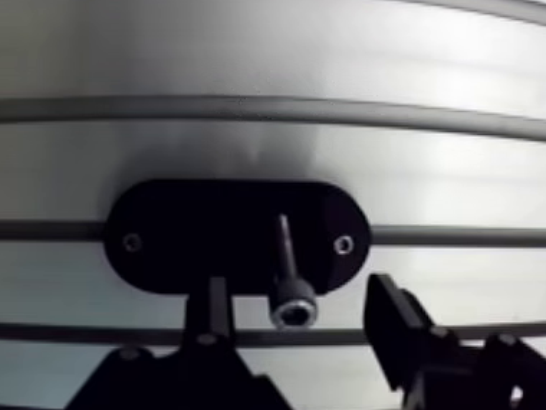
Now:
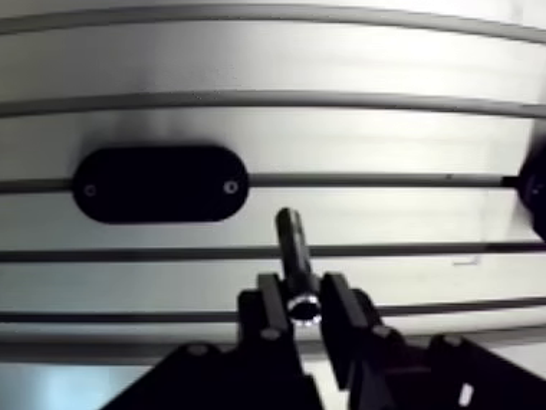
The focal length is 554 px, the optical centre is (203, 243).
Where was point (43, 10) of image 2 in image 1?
out of view
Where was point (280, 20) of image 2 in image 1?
[423, 4]
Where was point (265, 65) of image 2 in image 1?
[398, 67]
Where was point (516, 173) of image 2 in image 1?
out of view
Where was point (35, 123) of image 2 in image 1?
[46, 133]
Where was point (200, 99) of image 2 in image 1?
[300, 112]
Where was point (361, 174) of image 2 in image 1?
[500, 230]
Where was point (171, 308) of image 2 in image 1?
hidden
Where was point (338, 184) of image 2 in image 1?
[472, 243]
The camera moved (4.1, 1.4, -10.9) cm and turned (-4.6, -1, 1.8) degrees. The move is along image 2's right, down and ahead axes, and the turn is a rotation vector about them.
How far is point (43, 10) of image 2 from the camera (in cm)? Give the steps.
Same point in image 1: out of view, so can't triangulate
Depth by eye: about 27.8 cm
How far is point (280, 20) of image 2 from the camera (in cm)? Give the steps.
Same point in image 1: (423, 4)
Lens distortion: too large to triangulate
Depth by eye: about 28.3 cm
